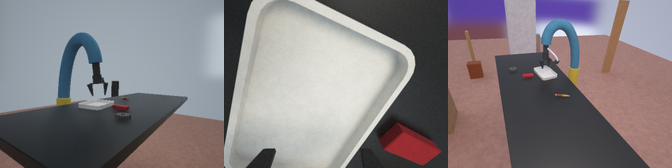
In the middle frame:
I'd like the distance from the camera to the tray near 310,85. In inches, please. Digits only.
5.6
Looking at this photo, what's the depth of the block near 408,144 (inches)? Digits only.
7.3
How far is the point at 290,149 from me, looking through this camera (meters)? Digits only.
0.183
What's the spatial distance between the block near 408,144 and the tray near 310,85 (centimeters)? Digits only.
14.1
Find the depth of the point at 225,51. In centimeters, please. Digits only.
12.2
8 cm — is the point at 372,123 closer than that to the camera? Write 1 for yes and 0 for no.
0
